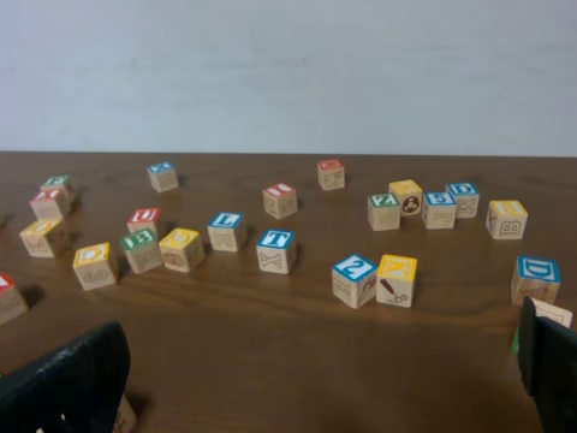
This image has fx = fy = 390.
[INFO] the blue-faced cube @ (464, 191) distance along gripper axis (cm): 33.9
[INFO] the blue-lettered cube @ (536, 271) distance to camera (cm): 32.0
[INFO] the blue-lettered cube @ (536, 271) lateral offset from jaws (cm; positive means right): 17.7
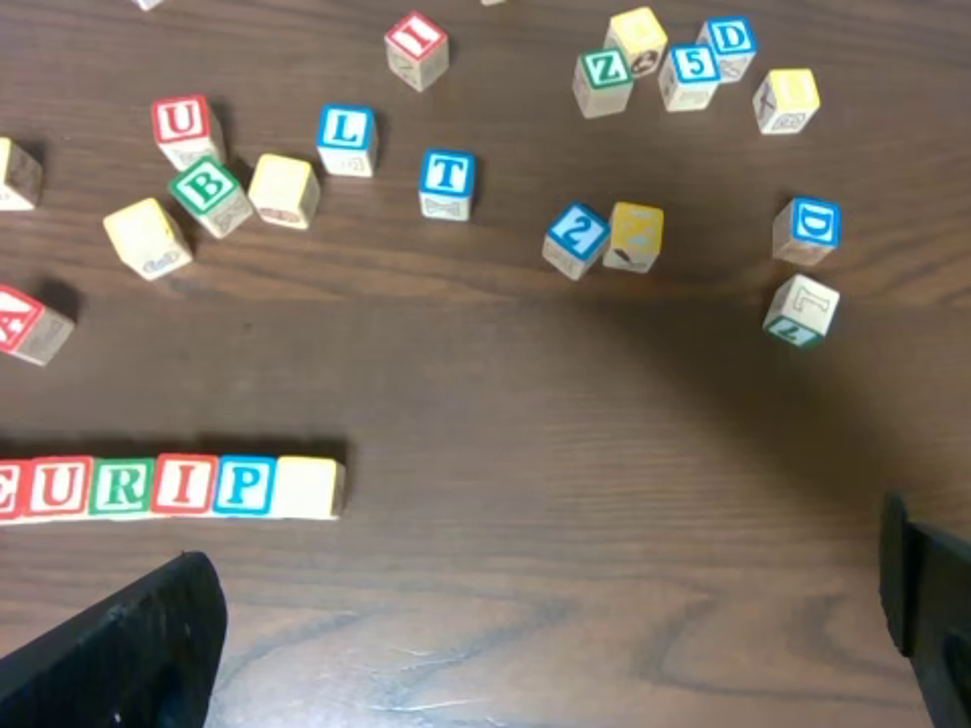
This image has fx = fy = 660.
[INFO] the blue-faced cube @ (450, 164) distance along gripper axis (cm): 33.9
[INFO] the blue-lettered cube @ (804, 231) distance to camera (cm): 41.0
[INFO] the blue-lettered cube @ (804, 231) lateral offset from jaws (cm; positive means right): 16.3
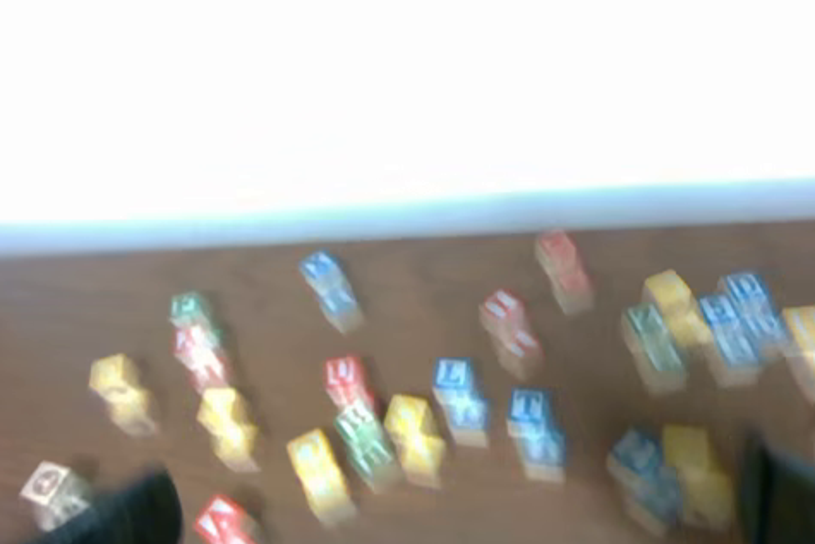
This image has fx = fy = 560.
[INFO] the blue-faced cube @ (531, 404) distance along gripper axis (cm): 30.2
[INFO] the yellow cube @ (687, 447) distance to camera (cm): 40.9
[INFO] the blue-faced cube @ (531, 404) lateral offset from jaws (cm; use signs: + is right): 6.2
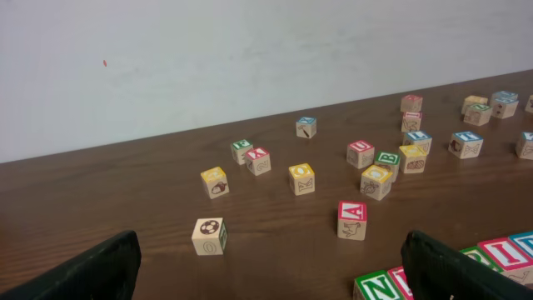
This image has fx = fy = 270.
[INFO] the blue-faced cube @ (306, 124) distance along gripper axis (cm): 41.1
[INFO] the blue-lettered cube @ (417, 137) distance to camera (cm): 42.3
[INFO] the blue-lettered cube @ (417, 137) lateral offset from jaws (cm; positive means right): 23.4
